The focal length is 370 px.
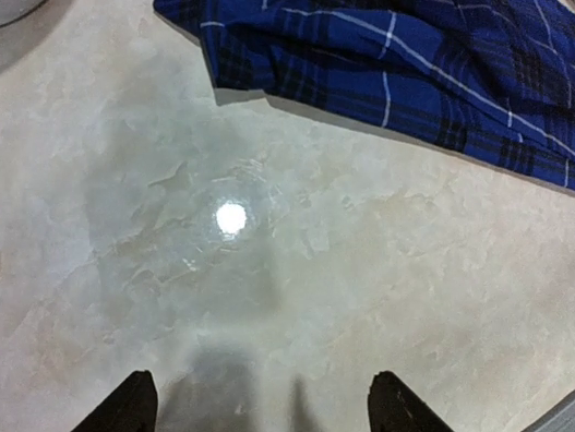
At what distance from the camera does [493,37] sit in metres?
0.246

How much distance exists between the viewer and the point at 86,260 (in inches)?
8.11

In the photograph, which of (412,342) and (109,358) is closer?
(109,358)

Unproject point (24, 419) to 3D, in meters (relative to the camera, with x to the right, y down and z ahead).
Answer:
(-0.169, 0.137, 0.176)

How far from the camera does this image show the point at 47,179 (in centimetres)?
21.0

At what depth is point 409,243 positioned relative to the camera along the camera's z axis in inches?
9.53

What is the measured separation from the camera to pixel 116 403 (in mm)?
73

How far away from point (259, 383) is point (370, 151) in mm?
169

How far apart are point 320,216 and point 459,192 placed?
0.111 metres

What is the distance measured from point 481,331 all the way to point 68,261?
0.941 ft

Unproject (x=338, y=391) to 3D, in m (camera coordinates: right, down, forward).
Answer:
(0.033, 0.110, 0.215)

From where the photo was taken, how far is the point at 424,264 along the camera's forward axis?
0.241 meters

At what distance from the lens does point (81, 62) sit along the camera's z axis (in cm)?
23.0

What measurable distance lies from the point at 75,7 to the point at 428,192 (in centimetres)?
31.6

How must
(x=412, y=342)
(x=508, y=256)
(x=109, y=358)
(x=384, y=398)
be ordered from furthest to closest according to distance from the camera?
(x=508, y=256)
(x=412, y=342)
(x=109, y=358)
(x=384, y=398)

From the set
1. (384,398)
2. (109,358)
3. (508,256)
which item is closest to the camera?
(384,398)

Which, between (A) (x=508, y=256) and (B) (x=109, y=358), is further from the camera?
(A) (x=508, y=256)

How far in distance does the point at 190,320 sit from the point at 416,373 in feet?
0.497

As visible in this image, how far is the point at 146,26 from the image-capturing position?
0.799 feet

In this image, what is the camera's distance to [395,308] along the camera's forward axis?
0.232 metres

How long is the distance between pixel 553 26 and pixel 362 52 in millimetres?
245

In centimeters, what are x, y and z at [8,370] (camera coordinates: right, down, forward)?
(-18.1, 10.5, 18.1)

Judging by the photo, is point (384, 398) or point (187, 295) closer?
point (384, 398)
